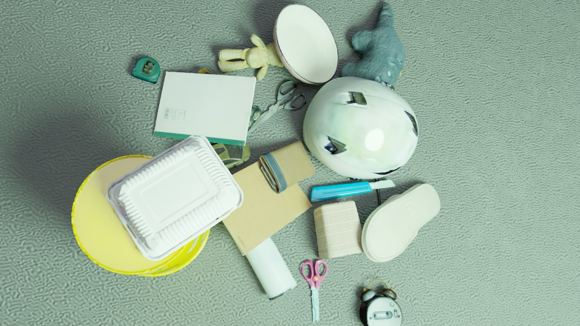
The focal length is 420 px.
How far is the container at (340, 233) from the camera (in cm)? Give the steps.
Edges: (335, 202), (342, 256)
Physical span parallel to the image plane ≈ 11.8 cm
Apparent span = √((342 − 335)² + (256 − 202)²) = 54 px
Depth = focal length × physical span ÷ apparent span = 420 × 11.8 ÷ 54 = 91.8 cm
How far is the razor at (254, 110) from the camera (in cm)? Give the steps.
Edges: (202, 68), (253, 124)
Physical span parallel to the image plane ≈ 16.7 cm
Apparent span = √((253 − 202)² + (124 − 68)²) = 76 px
Depth = focal length × physical span ÷ apparent span = 420 × 16.7 ÷ 76 = 92.3 cm
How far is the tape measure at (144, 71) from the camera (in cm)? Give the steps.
Edges: (134, 65), (160, 74)
Physical span parallel to the image plane ≈ 6.0 cm
Apparent span = √((160 − 134)² + (74 − 65)²) = 28 px
Depth = focal length × physical span ÷ apparent span = 420 × 6.0 ÷ 28 = 90.0 cm
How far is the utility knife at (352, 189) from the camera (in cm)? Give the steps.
Edges: (310, 194), (392, 181)
Physical span parallel to the image plane ≈ 19.0 cm
Apparent span = √((392 − 310)² + (194 − 181)²) = 83 px
Depth = focal length × physical span ÷ apparent span = 420 × 19.0 ÷ 83 = 96.1 cm
